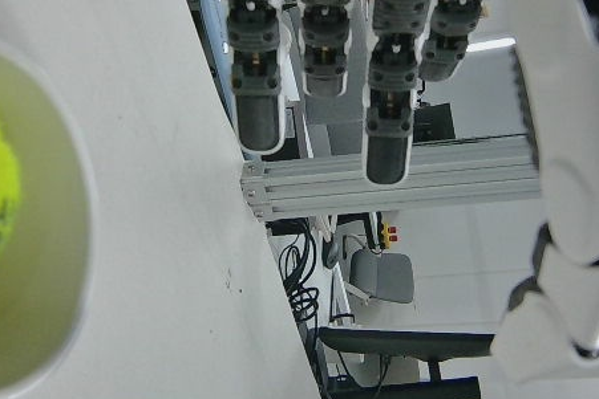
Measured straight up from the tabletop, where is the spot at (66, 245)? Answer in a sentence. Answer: The spot at (66, 245) is 7.3 cm above the tabletop.
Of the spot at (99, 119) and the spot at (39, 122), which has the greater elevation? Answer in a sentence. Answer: Of the spot at (99, 119) and the spot at (39, 122), the spot at (39, 122) is higher.
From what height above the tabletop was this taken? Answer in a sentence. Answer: The lens's height over the tabletop is 19.8 cm.
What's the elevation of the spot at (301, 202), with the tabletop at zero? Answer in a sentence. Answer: Measured up from the tabletop, the spot at (301, 202) is at 6.4 cm.
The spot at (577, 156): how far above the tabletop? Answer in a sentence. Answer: Measured up from the tabletop, the spot at (577, 156) is at 21.8 cm.
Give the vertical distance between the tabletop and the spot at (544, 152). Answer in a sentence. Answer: The spot at (544, 152) is 21.4 cm above the tabletop.
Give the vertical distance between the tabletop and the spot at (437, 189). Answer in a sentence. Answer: Relative to the tabletop, the height of the spot at (437, 189) is 20.8 cm.
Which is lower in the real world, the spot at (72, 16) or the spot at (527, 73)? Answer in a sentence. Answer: Of the spot at (72, 16) and the spot at (527, 73), the spot at (72, 16) is lower.
